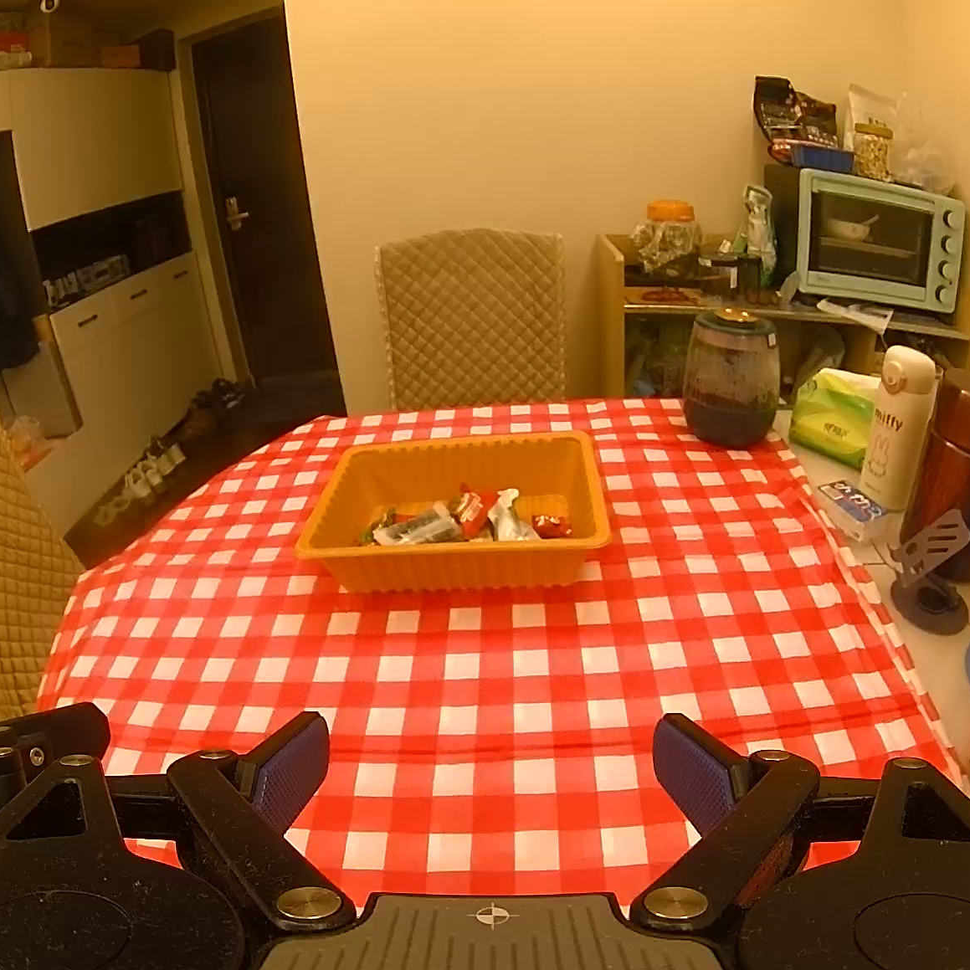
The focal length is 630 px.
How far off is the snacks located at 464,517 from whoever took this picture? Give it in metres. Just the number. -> 0.609
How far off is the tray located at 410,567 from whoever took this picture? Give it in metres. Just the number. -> 0.542
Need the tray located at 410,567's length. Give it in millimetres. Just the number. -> 273
